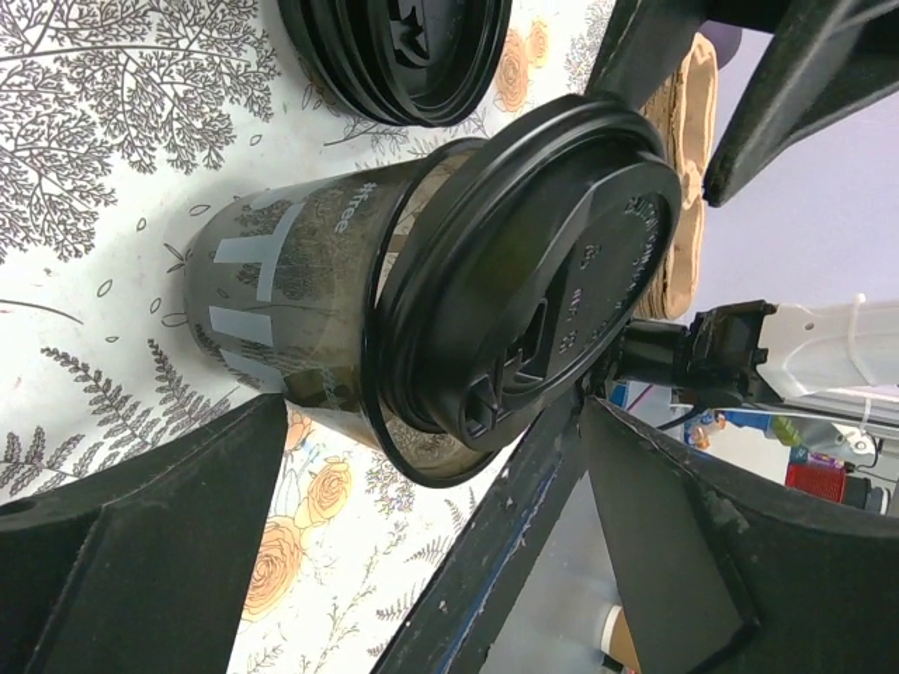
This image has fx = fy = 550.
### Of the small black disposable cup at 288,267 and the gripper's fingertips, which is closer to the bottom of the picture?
the gripper's fingertips

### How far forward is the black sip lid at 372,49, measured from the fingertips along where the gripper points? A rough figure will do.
10 cm

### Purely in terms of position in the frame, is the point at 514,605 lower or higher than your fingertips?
lower

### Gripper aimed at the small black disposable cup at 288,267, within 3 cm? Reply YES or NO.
NO

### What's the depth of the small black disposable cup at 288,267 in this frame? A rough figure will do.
13 cm

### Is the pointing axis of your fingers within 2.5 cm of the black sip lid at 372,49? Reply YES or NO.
NO

